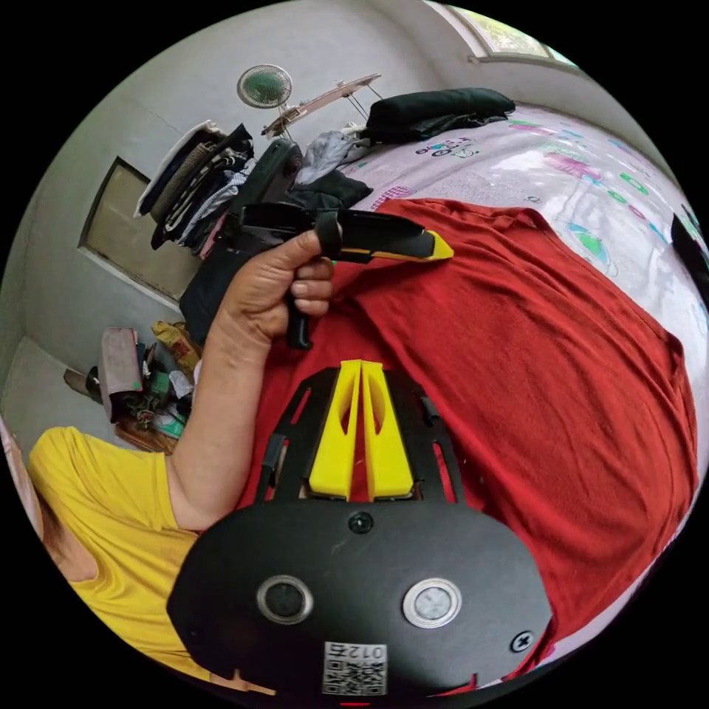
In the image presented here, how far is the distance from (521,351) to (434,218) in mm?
224

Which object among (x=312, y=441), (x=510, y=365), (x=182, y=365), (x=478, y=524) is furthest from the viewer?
(x=182, y=365)

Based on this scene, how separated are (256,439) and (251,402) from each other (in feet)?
0.26

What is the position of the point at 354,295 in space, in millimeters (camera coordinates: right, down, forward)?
(-1, -86, 259)

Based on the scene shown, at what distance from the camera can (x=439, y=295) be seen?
201mm

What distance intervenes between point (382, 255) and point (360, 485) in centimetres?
21.3

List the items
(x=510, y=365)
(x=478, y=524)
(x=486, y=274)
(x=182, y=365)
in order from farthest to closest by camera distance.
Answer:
(x=182, y=365)
(x=486, y=274)
(x=510, y=365)
(x=478, y=524)

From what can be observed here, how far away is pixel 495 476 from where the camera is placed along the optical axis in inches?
4.61

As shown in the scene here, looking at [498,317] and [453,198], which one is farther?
[453,198]

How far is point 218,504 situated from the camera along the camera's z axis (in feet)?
0.62

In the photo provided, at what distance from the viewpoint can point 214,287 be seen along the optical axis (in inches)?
18.29

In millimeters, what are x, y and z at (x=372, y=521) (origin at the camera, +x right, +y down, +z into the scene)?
(4, 41, 44)

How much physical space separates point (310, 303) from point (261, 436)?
0.626 ft

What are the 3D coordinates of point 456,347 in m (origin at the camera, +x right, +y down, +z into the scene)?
(0.091, -0.013, 0.174)

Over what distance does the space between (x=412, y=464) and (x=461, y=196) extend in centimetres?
39.8

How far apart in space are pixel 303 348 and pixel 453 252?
201mm

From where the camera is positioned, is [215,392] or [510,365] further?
[215,392]

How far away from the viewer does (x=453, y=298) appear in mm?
192

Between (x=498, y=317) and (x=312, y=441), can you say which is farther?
(x=498, y=317)

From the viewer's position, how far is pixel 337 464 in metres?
0.07

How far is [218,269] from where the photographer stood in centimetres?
47.5

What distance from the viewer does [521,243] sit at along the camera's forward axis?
0.17 m

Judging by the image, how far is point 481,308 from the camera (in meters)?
0.17
